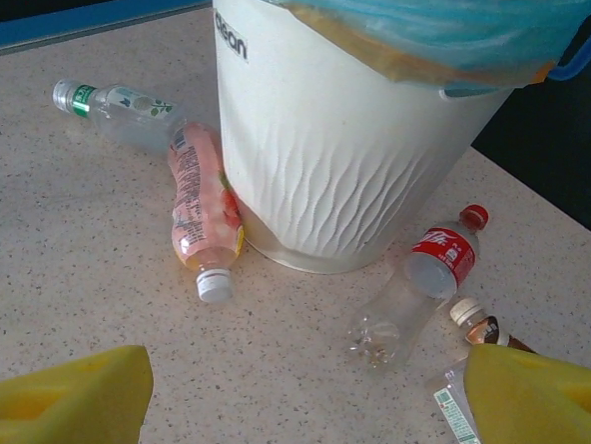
Guess how far the table located at (101, 275) is from the lens. Give it in centimeters.
38.6 centimeters.
Along the viewing direction, how far away is the spot at pixel (116, 368)? Give it in centimeters.
7.8 centimeters.
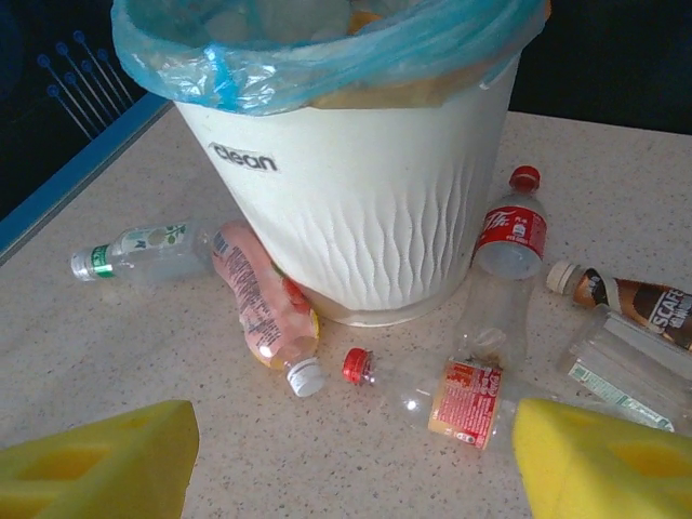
Guess how far the pink bottle located at (261, 308) is from the lens. Give it in centimeters.
38.8 centimeters.
Along the viewing direction, how far away is the brown bottle located at (627, 297)? Give it in centimeters.
35.8 centimeters.
